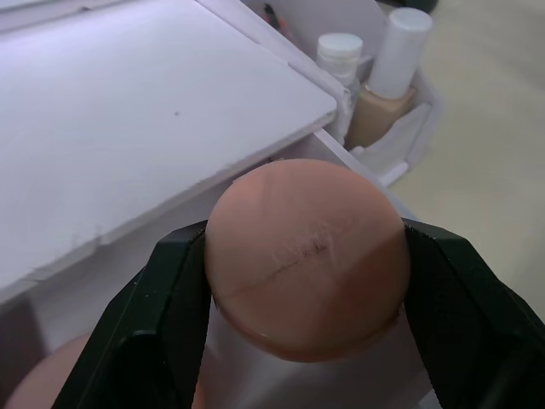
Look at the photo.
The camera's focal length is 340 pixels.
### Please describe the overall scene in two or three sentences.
Two black gripper fingers hold a round, peach-coloured object with faint lettering on its face above a white container or drawer. Part of another rounded, peach-coloured object is visible at the lower left. Small bottles with white caps stand in a white compartment at the upper right, beside a pale surface.

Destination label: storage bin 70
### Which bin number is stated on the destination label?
Bin 70

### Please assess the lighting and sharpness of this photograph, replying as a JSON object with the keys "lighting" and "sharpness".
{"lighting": "dim and uneven, with soft shadows", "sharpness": "somewhat soft, with little fine detail"}

### The object seen at column 306, row 255 less wide than 3.4in?
yes

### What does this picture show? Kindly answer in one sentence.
The picture shows a black two-fingered gripper holding a round, peach-coloured object over a white container, with small white-capped bottles nearby.

